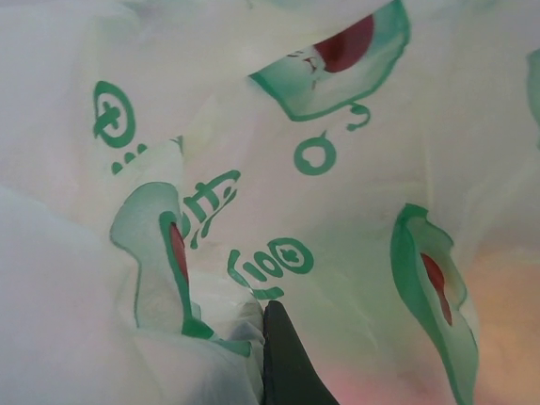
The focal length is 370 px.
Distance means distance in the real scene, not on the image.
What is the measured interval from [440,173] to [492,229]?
0.035 meters

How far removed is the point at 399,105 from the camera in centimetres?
19.5

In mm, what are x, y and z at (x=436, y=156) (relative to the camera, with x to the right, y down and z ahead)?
(84, -23, 189)

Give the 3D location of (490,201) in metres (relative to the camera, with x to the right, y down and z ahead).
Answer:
(0.105, -0.001, 0.179)

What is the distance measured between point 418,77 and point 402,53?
1.5cm

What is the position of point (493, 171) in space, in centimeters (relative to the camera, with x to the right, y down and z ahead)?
(10.6, -1.5, 17.8)

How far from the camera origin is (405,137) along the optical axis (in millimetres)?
195

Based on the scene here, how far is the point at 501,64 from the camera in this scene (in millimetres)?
173

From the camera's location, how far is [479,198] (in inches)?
7.15

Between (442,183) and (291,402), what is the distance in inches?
6.09

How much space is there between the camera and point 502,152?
175 millimetres

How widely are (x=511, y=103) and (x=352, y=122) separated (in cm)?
7.3

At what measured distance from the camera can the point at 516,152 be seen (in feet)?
0.565

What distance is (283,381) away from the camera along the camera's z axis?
0.230 ft

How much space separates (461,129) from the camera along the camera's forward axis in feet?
0.602

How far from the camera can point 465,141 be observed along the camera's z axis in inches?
7.21
